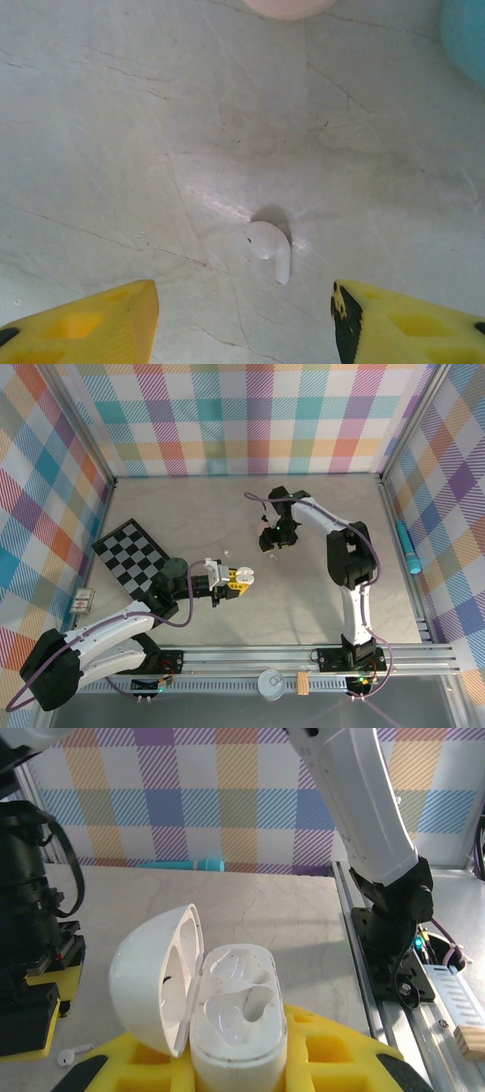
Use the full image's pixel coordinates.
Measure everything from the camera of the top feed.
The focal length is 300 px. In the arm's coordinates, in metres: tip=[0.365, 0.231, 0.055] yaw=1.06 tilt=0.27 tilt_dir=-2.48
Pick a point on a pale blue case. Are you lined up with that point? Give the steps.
Pale blue case: pixel (466, 34)
Spot straight below the gripper: (265, 231)
Offset right in the picture ≈ 0.051 m
Offset up in the picture ≈ 0.073 m
Picture right, in the arm's axes = (cos(yaw), sin(yaw)) = (cos(1.06), sin(1.06)) = (0.489, 0.872)
Picture up, in the arm's axes = (-sin(yaw), cos(yaw)) = (-0.872, 0.489)
Move = offset right × picture right + offset up × picture up = 0.051 × (0.489, 0.872) + 0.073 × (-0.872, 0.489) = (-0.039, 0.080) m
New position = tip + move = (0.365, 0.231) + (-0.039, 0.080) = (0.326, 0.311) m
Length of the move = √((-0.039)² + 0.080²) = 0.089 m
Lined up (within 0.02 m)? 0.089 ≥ 0.02, so no
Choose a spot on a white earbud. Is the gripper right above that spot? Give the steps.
White earbud: pixel (271, 244)
Spot straight below the gripper: (265, 231)
Offset right in the picture ≈ 0.003 m
Offset up in the picture ≈ -0.007 m
Picture right, in the arm's axes = (cos(yaw), sin(yaw)) = (cos(1.06), sin(1.06)) = (0.489, 0.872)
Picture up, in the arm's axes = (-sin(yaw), cos(yaw)) = (-0.872, 0.489)
Move = offset right × picture right + offset up × picture up = 0.003 × (0.489, 0.872) + (-0.007) × (-0.872, 0.489) = (0.008, -0.001) m
New position = tip + move = (0.365, 0.231) + (0.008, -0.001) = (0.373, 0.230) m
Length of the move = √(0.008² + (-0.001)²) = 0.008 m
Lined up (within 0.02 m)? 0.008 < 0.02, so yes
